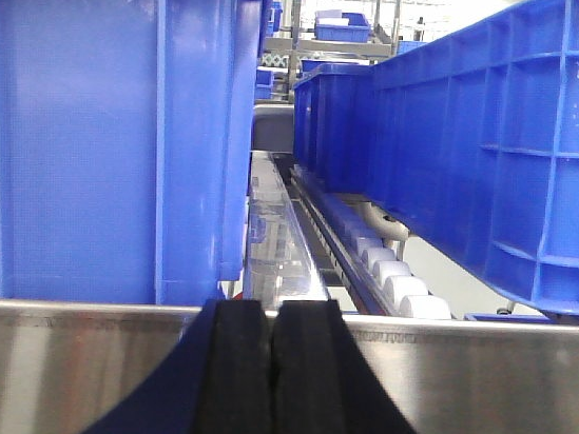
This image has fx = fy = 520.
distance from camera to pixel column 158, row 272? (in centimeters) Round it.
23 centimeters

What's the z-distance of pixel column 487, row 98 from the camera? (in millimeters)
325 millimeters

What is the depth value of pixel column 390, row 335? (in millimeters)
222 millimeters

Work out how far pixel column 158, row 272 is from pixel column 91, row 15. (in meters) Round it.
0.11 meters

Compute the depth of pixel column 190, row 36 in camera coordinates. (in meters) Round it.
0.20 meters

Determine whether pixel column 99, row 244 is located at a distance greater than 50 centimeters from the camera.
nope

